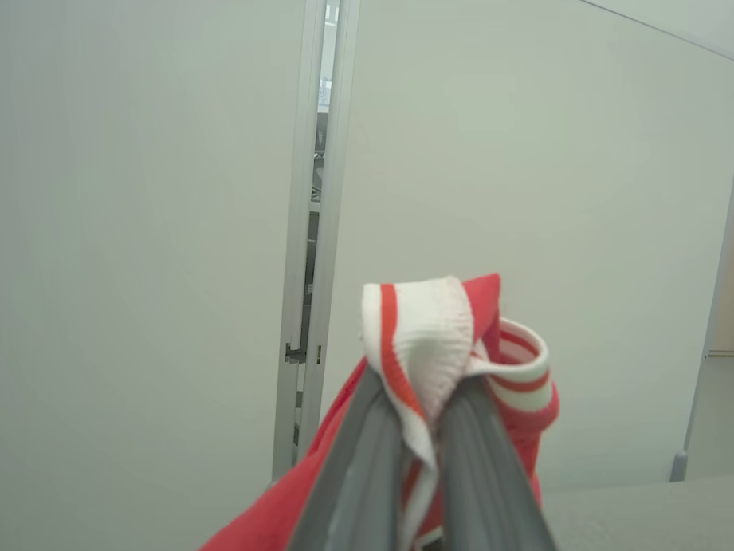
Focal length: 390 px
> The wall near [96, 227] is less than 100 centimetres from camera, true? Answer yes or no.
Yes.
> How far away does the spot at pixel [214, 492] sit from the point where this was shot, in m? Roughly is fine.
Maybe 0.72 metres.
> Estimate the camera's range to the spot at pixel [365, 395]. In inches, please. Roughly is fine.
It's about 3 inches away.
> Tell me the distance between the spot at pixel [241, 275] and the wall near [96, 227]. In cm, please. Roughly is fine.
Approximately 23 centimetres.
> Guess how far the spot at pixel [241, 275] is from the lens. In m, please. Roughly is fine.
Somewhere near 0.69 metres.
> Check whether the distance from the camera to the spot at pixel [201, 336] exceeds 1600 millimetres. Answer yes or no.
No.
